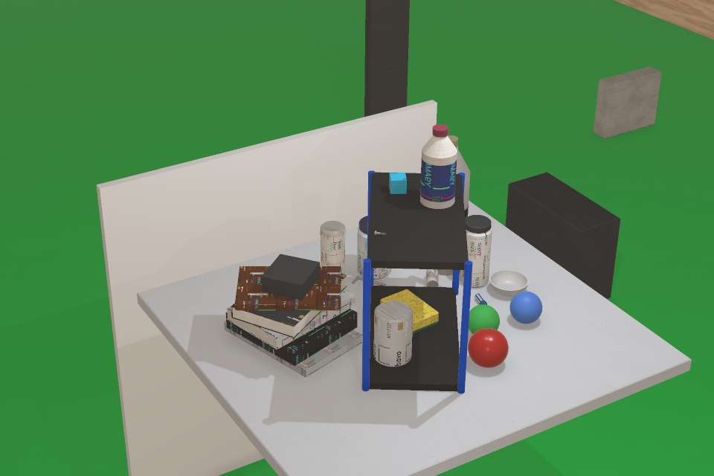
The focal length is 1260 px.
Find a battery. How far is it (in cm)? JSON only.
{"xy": [432, 278], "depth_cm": 270.6}
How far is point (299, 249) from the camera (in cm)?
285.6
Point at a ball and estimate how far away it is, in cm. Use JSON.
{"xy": [526, 307], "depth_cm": 256.5}
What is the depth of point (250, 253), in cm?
299.2
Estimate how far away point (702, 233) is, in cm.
434.2
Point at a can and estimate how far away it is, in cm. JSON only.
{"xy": [393, 333], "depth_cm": 240.4}
